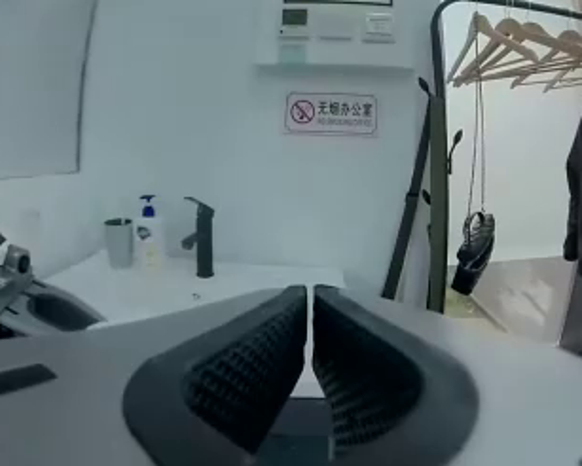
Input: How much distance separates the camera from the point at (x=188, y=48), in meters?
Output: Roughly 0.692 meters.
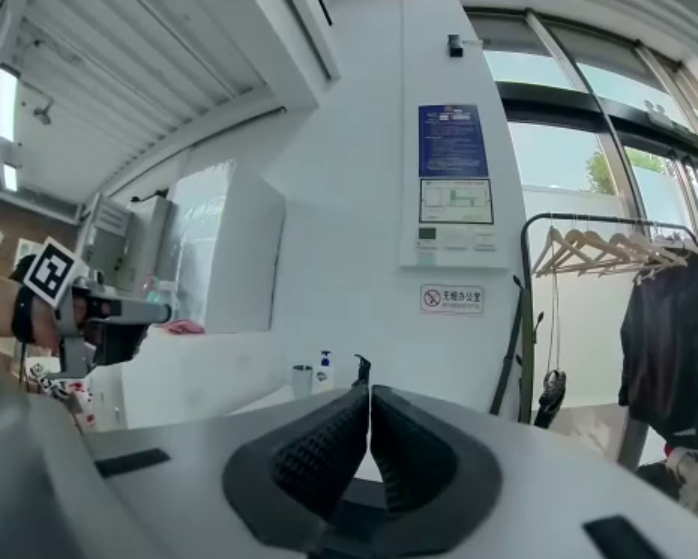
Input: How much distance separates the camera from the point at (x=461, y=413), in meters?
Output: Roughly 0.078 meters.
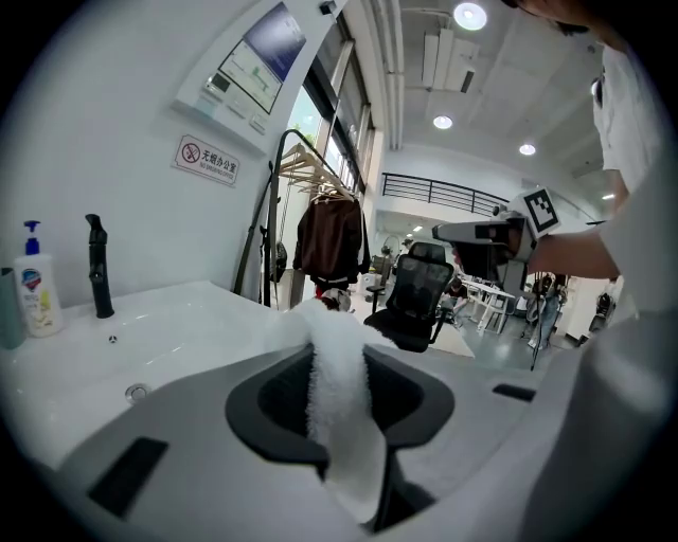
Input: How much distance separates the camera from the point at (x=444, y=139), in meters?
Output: Roughly 4.130 meters.
